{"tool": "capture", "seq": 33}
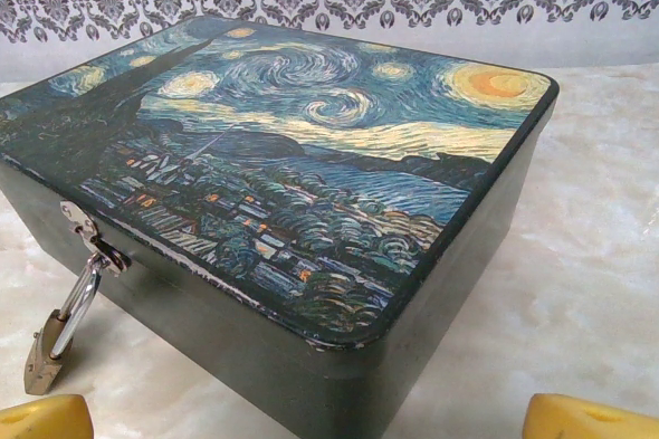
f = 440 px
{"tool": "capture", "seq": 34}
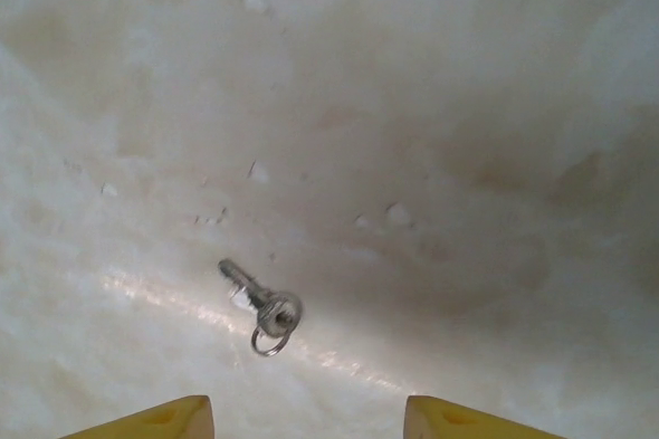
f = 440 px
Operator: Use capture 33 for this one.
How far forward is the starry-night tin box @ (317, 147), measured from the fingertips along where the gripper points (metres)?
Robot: 0.103
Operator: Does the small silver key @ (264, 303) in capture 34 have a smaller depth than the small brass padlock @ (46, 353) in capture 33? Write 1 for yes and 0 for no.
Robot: 1
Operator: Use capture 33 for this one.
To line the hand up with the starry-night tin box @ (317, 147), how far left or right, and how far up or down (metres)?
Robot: right: 0.004 and up: 0.035
